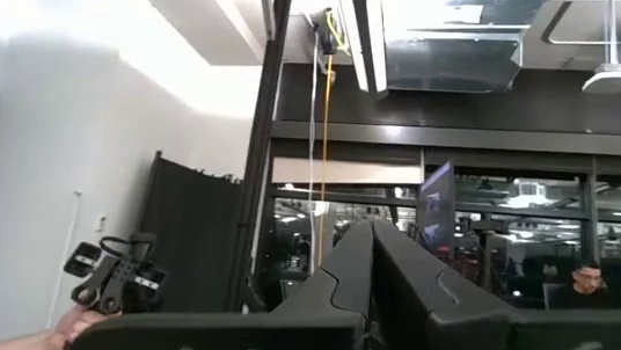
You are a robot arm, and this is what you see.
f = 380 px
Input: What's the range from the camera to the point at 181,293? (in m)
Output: 3.315
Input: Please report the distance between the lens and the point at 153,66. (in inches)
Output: 136.0
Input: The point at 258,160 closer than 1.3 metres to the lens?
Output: yes
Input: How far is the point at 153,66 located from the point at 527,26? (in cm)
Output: 309.5
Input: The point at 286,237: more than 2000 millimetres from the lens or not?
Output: yes
